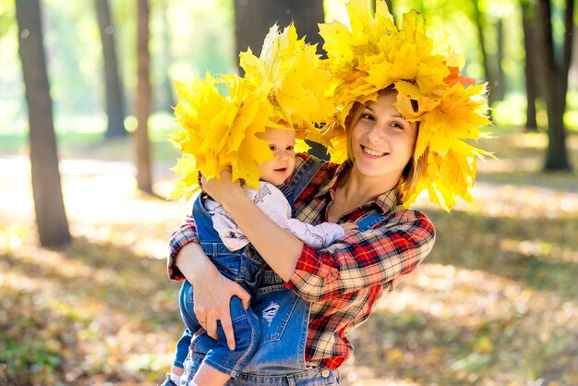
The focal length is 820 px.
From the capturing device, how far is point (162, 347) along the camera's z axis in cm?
721

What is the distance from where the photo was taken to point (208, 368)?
2.83 meters

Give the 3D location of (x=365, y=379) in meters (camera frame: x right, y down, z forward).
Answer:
(0.64, 1.56, 6.83)

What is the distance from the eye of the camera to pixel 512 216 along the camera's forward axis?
12.3 meters

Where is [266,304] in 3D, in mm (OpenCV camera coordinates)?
(-81, 398, 2924)

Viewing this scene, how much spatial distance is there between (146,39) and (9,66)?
4953 cm

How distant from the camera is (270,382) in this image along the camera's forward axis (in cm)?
289

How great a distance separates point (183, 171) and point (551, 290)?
274 inches

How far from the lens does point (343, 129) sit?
3.34m

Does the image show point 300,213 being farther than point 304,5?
No

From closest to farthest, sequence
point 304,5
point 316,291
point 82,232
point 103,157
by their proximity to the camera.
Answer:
point 316,291, point 304,5, point 82,232, point 103,157

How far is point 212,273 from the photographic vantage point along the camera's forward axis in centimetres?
287

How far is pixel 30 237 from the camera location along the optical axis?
38.0 ft

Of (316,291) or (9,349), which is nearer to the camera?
(316,291)

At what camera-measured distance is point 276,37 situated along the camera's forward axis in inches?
118

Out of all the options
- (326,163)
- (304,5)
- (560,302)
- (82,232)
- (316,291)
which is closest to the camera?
(316,291)

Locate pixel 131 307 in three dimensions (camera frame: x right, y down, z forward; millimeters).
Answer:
(-1629, 1180, 8461)

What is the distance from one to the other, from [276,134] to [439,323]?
227 inches

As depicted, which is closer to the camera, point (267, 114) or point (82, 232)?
point (267, 114)

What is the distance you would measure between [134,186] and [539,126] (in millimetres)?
14399

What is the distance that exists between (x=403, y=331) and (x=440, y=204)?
5166 millimetres

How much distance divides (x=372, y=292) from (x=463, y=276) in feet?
23.4

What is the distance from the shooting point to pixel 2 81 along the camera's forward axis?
230ft
